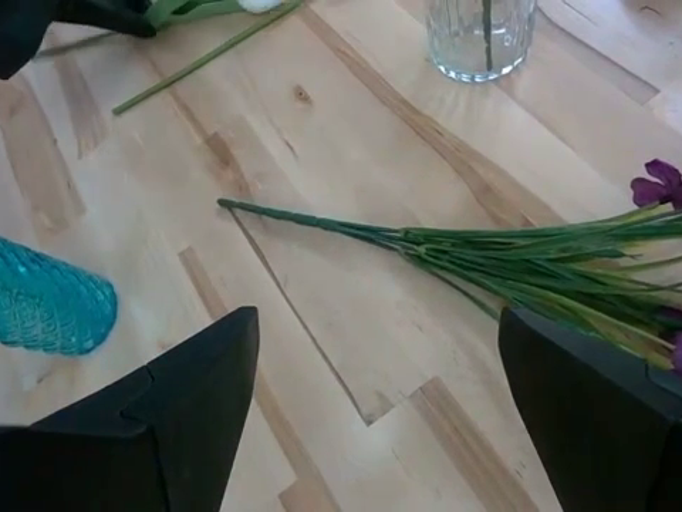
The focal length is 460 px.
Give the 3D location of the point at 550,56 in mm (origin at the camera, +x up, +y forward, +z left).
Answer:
(120, 273, -126)

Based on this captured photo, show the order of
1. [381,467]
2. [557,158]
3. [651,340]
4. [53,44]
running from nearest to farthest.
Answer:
[651,340] < [381,467] < [557,158] < [53,44]

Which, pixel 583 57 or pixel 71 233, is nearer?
pixel 583 57

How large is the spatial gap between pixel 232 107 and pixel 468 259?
20.2 cm

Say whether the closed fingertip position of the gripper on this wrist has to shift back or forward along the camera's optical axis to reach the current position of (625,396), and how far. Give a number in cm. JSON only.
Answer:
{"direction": "back", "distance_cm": 4.2}

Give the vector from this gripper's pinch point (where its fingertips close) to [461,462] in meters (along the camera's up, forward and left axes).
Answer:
(-0.081, 0.108, -0.045)

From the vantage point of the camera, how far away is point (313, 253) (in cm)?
27.3

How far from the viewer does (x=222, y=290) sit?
28.2 centimetres

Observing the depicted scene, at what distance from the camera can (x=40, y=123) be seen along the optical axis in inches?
14.97

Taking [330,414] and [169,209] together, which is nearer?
[330,414]

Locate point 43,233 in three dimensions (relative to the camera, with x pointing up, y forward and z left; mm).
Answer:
(16, 338, 219)

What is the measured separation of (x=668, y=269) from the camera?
219mm

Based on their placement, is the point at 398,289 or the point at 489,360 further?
the point at 398,289

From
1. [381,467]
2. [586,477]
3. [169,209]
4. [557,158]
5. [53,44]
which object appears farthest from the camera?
[53,44]

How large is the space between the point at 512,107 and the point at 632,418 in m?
0.24

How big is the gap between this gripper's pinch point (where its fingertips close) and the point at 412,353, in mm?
137

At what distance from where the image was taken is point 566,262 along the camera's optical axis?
0.21m

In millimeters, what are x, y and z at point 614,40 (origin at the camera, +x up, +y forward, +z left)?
(127, 265, -161)

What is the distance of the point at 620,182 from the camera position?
238mm

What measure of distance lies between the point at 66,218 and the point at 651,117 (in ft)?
1.26

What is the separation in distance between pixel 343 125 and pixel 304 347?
142mm

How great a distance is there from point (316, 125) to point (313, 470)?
0.21 meters

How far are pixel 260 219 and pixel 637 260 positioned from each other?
209 mm

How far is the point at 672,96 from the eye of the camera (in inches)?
9.66

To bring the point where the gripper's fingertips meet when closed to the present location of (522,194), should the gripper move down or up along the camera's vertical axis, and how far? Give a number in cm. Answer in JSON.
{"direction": "up", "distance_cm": 5.1}

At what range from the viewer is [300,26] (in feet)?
1.10

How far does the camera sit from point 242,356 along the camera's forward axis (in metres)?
0.09
